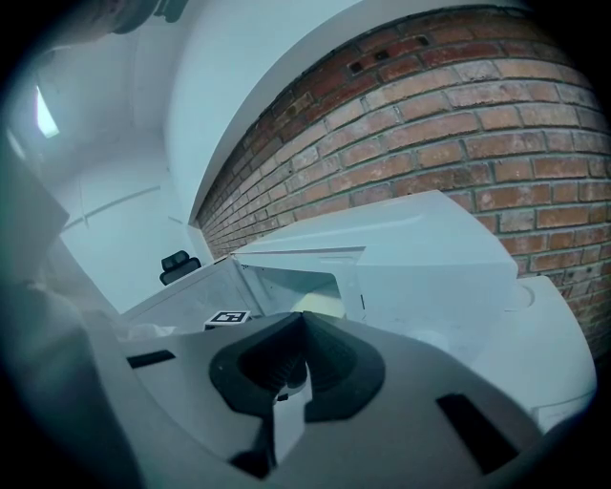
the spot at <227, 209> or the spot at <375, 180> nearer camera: The spot at <375, 180>
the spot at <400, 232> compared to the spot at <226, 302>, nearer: The spot at <400, 232>
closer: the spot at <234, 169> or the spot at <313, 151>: The spot at <313, 151>
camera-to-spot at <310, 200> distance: 0.500 m
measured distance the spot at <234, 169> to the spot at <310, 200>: 0.544 m
